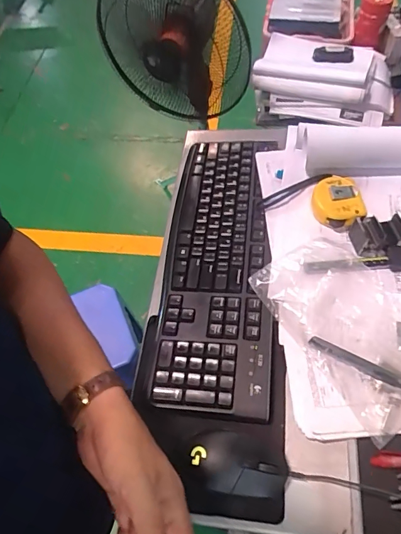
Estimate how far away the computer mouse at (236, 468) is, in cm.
42.9
